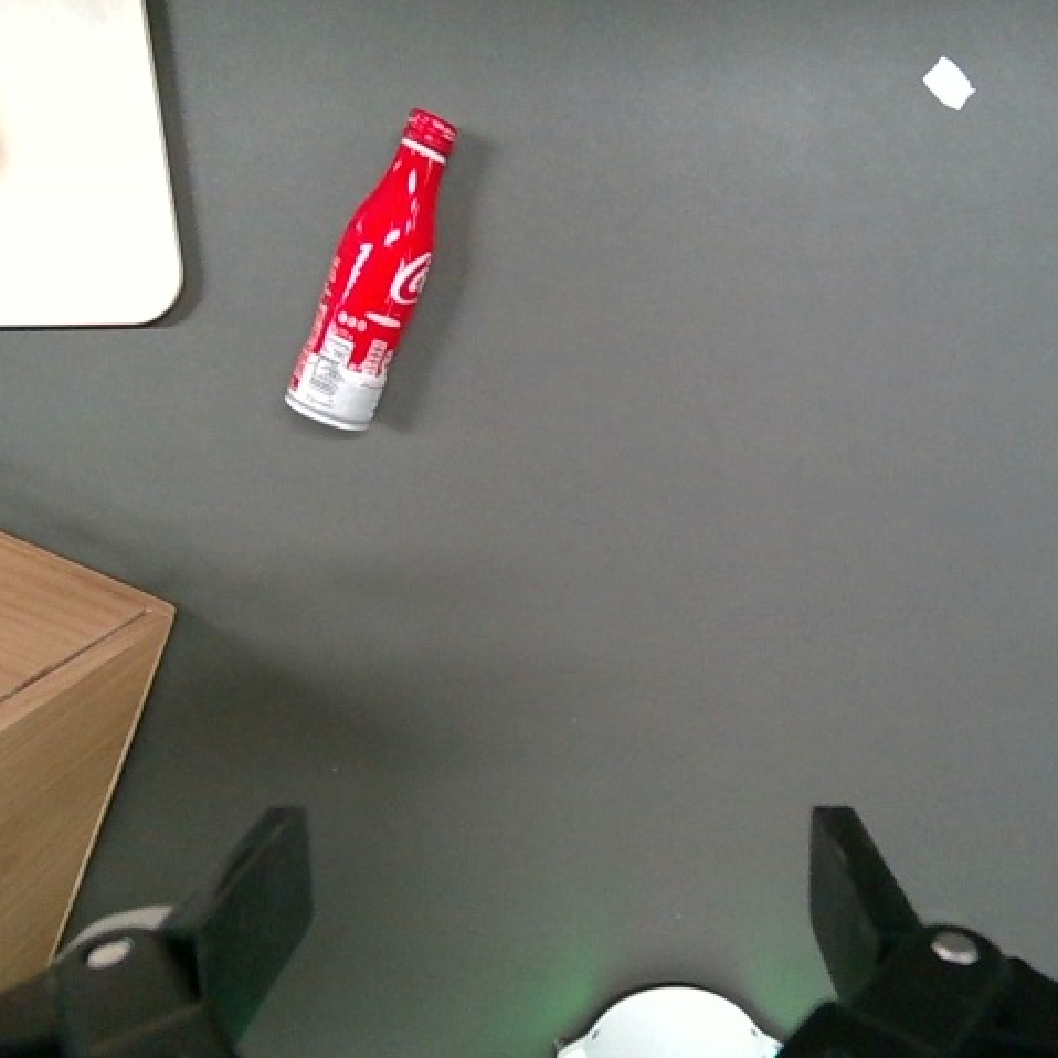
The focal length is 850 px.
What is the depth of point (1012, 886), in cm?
64.5
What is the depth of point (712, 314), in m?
0.537
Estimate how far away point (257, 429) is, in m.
0.557
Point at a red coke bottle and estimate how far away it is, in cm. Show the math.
Position in the image: (385, 248)
Edge pixels: (323, 420), (437, 116)
Size in pixels = √((437 - 323)² + (420 - 116)²) = 325 px
True size ≈ 18.5 cm
Distance = focal length · true size / size in pixels = 850 · 18.5 / 325 = 48.4 cm
